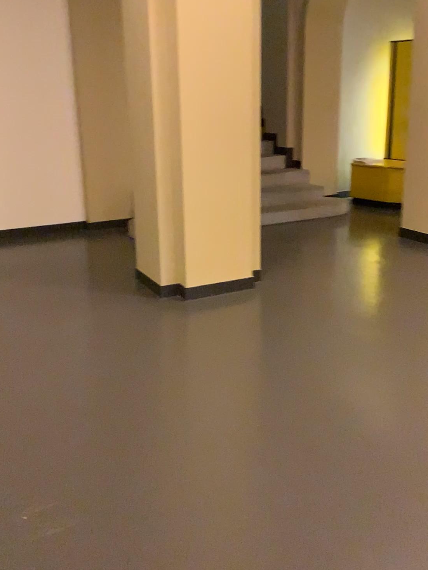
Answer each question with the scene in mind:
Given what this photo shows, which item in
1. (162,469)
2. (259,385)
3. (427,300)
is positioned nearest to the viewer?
(162,469)

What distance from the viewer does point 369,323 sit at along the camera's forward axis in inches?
151

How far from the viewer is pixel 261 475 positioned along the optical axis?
7.87 ft

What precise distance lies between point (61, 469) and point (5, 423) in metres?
0.48

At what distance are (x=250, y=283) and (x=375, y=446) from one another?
2162 millimetres

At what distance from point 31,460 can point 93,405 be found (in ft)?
1.54

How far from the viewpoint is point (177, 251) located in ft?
13.9

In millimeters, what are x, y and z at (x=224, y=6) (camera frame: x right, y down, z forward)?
(64, -1767, 3841)

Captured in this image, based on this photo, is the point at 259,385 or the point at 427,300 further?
the point at 427,300

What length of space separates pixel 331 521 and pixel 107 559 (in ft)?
2.45

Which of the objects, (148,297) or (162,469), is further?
(148,297)

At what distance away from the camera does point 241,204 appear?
14.2ft

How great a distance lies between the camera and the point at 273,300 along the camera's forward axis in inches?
169

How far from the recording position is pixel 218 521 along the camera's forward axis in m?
2.15

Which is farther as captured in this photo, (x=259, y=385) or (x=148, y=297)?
(x=148, y=297)

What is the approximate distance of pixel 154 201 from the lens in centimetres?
433

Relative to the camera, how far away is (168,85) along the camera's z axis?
3.93 metres

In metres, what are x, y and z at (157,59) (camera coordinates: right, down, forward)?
(-0.37, -1.46, 3.94)

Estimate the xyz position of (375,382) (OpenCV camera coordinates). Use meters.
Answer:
(0.80, 0.48, 3.10)

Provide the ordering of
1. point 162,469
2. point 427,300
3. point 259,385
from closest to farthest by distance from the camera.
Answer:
point 162,469, point 259,385, point 427,300

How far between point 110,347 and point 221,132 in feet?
5.26

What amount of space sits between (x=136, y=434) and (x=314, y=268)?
2.67 meters

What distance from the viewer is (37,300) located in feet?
14.3
